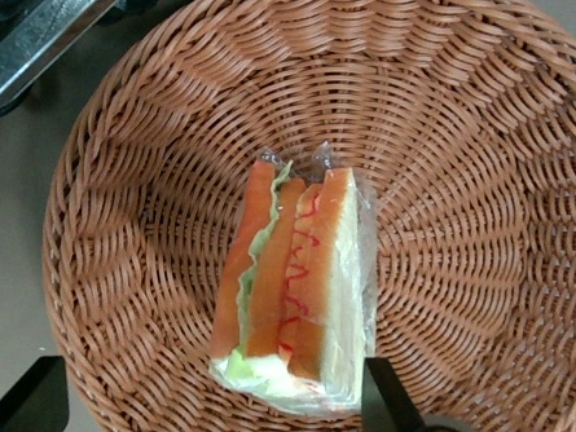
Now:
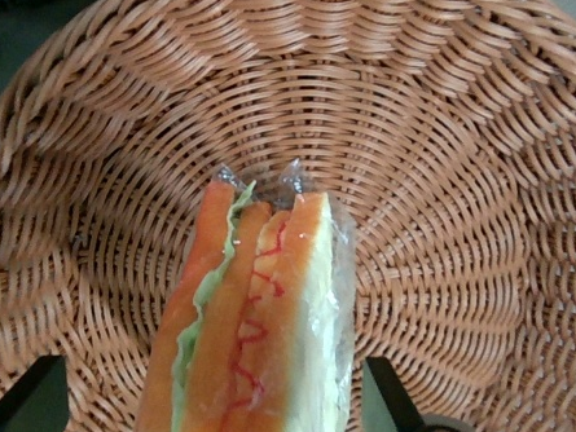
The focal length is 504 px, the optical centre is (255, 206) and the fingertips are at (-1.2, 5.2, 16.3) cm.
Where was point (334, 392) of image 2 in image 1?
[361, 328]
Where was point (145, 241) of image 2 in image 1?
[201, 214]
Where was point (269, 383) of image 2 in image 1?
[311, 305]
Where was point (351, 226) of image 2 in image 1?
[373, 196]
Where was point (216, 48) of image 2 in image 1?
[257, 52]
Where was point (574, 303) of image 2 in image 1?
[567, 258]
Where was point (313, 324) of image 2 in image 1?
[344, 266]
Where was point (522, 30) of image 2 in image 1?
[509, 28]
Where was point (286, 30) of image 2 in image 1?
[314, 35]
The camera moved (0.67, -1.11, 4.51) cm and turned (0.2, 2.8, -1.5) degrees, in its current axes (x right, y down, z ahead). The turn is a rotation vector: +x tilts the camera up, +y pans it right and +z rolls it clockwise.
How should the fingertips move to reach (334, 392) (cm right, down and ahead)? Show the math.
Same point in image 1: (361, 328)
Lens distortion: small
Corrected for the turn = (361, 328) rotated by (-0.2, -2.8, 1.5) degrees = (332, 331)
Disparity in y = 331 - 392 = -61 px
Pixels from centre = 331 - 206 = 125 px
Depth = (focal length * move down - pixels from centre * move ahead) / disparity = (504 * (-1.11) - 125 * 4.51) / (-61) = (-559.44 - 563.75) / (-61) = -1123.19 / (-61) = 18.4 cm
Right of the camera = (x - centre x) * depth / focal length = (334 - 255) * 18.4 / 504 = 2.9 cm
Down from the camera = (y - centre y) * depth / focal length = (392 - 206) * 18.4 / 504 = 6.8 cm
From the fingertips = (right, down, depth) - fingertips = (2.9, 6.8, 18.4) - (-1.2, 5.2, 16.3) = (4.1, 1.6, 2.1) cm
If I closed now, would that point be between the fingertips? no
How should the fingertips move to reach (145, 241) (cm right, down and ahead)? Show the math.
Same point in image 1: (201, 214)
Lens distortion: small
Corrected for the turn = (201, 214) rotated by (-0.2, -2.8, 1.5) degrees = (176, 214)
Disparity in x = 176 - 145 = 31 px
Pixels from centre = 176 - 255 = -79 px
Depth = (focal length * move right - pixels from centre * move ahead) / disparity = (504 * 0.67 - (-79) * 4.51) / 31 = (337.68 - (-356.29)) / 31 = 693.97 / 31 = 22.4 cm
Right of the camera = (x - centre x) * depth / focal length = (145 - 255) * 22.4 / 504 = -4.9 cm
Down from the camera = (y - centre y) * depth / focal length = (241 - 206) * 22.4 / 504 = 1.6 cm
From the fingertips = (right, down, depth) - fingertips = (-4.9, 1.6, 22.4) - (-1.2, 5.2, 16.3) = (-3.7, -3.6, 6.1) cm
If I closed now, would that point be between the fingertips? no
